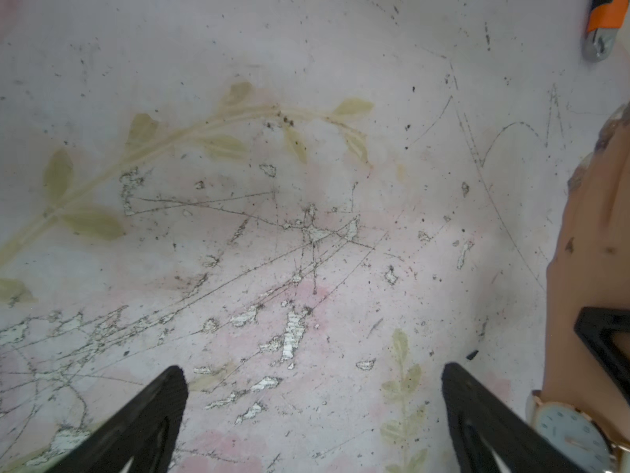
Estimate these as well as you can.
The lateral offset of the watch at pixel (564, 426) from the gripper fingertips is 142 millimeters to the right.
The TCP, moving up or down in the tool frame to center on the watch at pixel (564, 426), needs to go 71 millimeters down.
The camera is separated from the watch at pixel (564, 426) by 149 millimeters.
